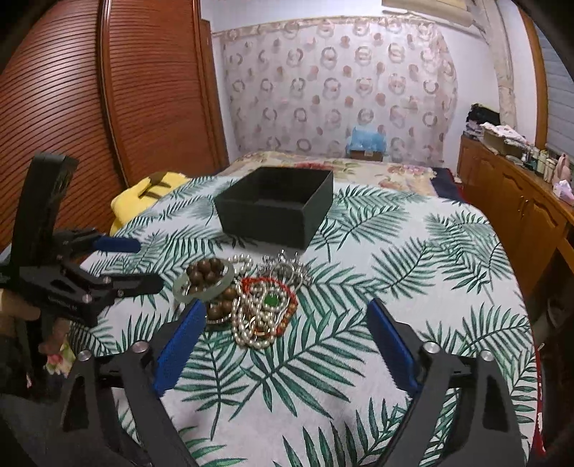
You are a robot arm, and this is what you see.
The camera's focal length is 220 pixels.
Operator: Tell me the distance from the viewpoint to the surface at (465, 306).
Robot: about 16.4 centimetres
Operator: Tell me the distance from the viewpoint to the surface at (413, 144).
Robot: about 168.6 centimetres
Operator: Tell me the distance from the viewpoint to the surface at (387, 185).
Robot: about 104.9 centimetres
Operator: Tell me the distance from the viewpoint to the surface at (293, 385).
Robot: about 14.1 centimetres
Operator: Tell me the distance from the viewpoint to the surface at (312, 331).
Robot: about 17.9 centimetres
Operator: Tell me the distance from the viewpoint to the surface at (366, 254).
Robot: about 24.6 centimetres
